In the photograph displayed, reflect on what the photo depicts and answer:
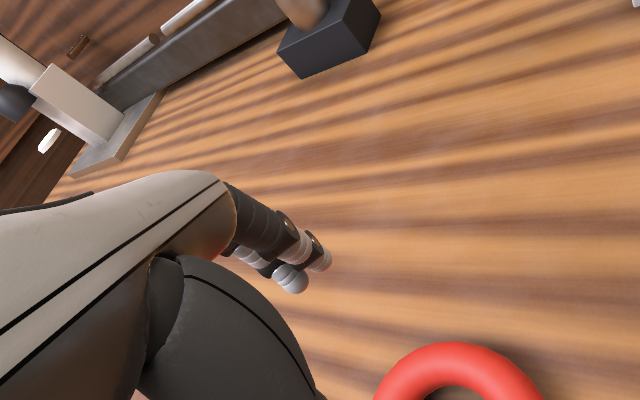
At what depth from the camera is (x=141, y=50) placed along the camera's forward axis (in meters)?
1.011

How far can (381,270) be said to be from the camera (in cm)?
35.0

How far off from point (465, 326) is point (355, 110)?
1.001 ft

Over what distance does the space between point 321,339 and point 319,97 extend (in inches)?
13.83

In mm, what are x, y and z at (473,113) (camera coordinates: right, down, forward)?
(139, -79, 381)

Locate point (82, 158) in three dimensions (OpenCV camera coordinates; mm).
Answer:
(-741, -130, 1310)

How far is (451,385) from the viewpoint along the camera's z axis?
0.264 m

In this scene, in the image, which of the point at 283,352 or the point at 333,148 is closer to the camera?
the point at 283,352

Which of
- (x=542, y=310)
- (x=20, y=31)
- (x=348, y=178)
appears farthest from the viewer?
(x=20, y=31)

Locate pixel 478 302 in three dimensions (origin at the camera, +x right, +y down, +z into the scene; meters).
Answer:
(0.107, 0.069, 0.282)

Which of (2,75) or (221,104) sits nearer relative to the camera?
(221,104)

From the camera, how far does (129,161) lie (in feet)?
3.405

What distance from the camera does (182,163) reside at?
79.1 cm

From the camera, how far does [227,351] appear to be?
81 mm

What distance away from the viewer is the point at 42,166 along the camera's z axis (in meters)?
2.223

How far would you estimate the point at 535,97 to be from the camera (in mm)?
346

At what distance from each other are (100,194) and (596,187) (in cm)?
29.2

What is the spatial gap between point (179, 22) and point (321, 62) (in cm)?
44.5

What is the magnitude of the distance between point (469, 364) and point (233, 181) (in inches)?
17.62

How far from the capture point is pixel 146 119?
113.7 cm

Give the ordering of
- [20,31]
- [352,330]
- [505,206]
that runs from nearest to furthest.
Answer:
1. [505,206]
2. [352,330]
3. [20,31]

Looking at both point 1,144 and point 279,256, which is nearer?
point 279,256

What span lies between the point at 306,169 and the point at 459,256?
9.57 inches
